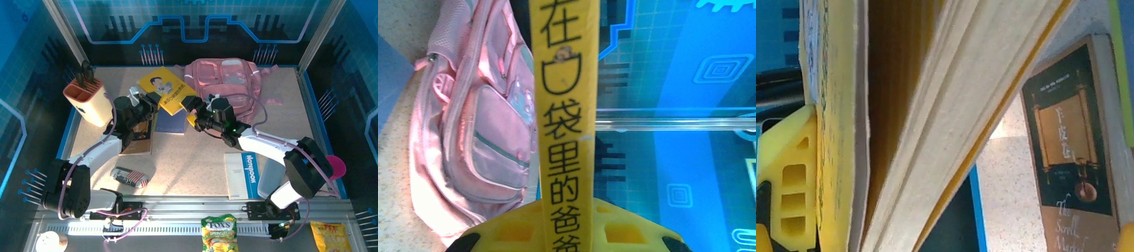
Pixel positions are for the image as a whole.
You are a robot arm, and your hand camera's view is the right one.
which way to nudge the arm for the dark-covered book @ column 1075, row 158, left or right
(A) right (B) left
A
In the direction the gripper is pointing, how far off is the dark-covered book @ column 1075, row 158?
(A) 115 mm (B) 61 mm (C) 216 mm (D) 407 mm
C
